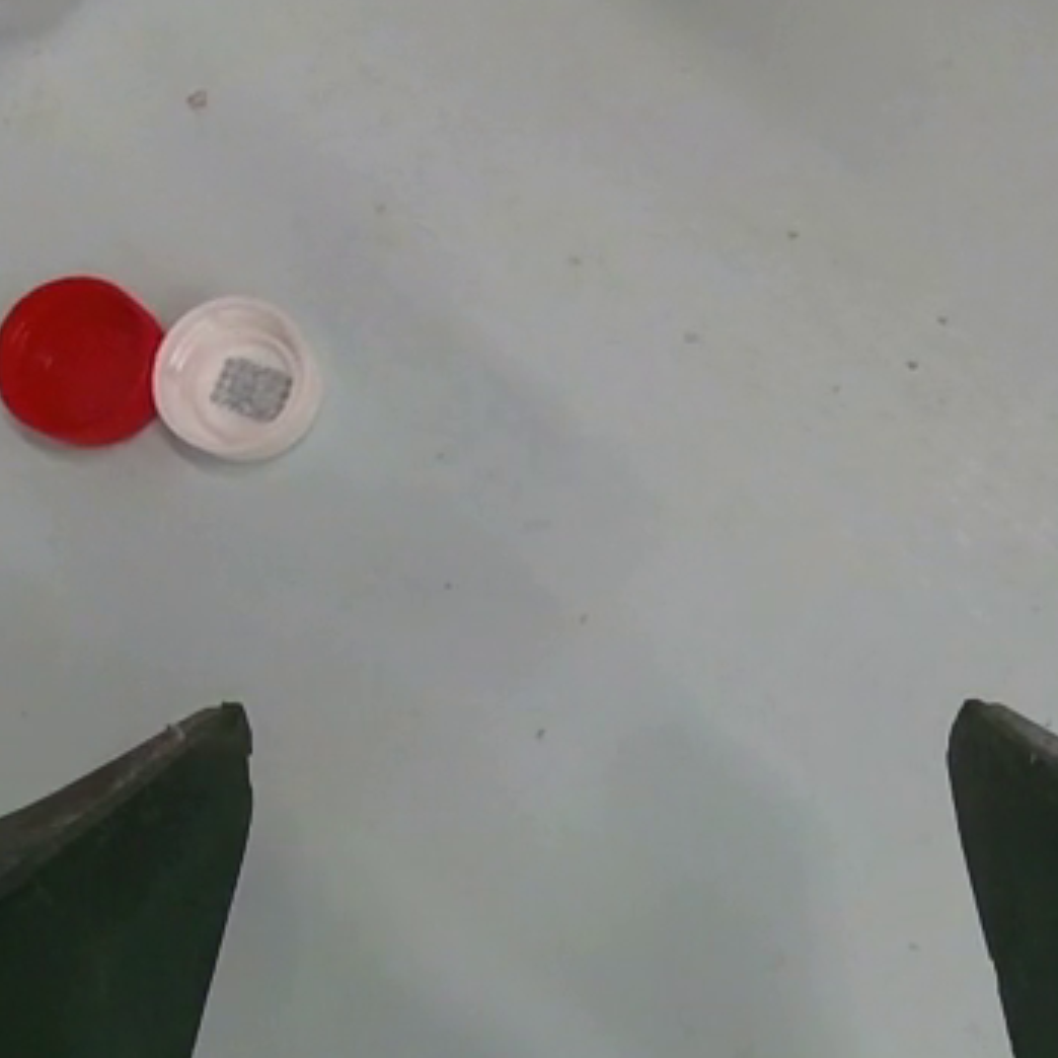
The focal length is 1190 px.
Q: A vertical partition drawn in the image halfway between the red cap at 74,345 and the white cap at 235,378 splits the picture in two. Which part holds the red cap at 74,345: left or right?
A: left
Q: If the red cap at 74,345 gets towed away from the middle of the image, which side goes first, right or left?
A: left
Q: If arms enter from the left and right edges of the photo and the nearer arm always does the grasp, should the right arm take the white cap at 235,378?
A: no
